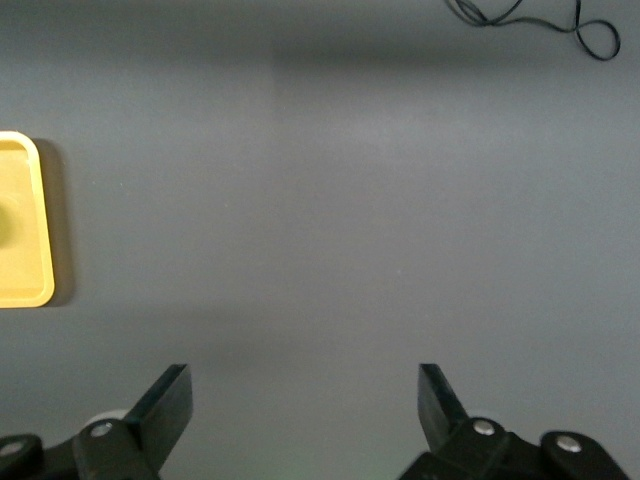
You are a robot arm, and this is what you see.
The tray at (31, 290) has a depth from the camera of 24.4 in.
Of pixel (421, 385) and pixel (558, 102), nearest the camera position is pixel (421, 385).
distance from pixel (501, 52) to the tray at (31, 290) is roughly 32.5 in
In this image, the depth of pixel (501, 52) is roughly 22.7 in.
The depth at pixel (141, 27) is 22.4 in.
Along the camera's viewing axis, pixel (501, 234) is 24.1 in out.
Looking through the camera, pixel (162, 94) is about 22.9 in away.
